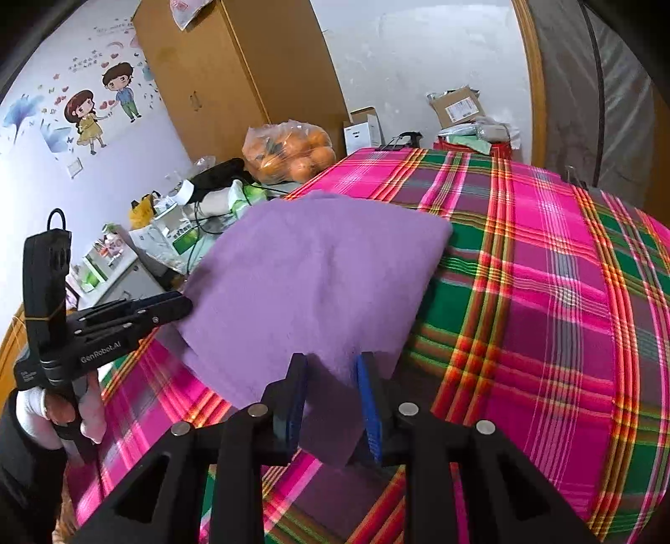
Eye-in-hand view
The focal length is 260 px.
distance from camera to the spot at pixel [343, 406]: 117 millimeters
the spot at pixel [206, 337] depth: 169 millimeters
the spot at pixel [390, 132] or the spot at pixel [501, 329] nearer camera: the spot at pixel [501, 329]
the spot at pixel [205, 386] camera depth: 173 millimeters
